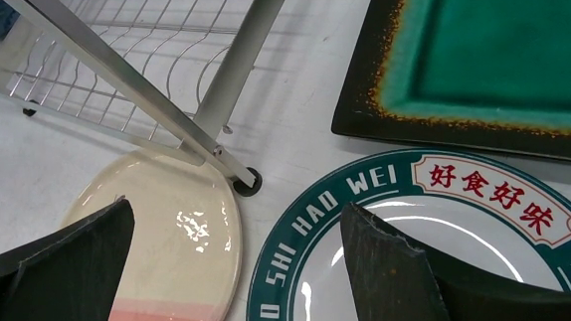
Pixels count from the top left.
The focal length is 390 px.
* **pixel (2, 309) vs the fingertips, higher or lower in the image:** lower
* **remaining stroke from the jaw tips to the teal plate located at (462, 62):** 14.6 centimetres
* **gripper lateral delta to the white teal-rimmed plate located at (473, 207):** right by 13.7 centimetres
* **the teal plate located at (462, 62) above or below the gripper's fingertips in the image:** above
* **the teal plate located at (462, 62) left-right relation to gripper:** right
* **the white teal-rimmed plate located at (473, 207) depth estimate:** 23.0 centimetres
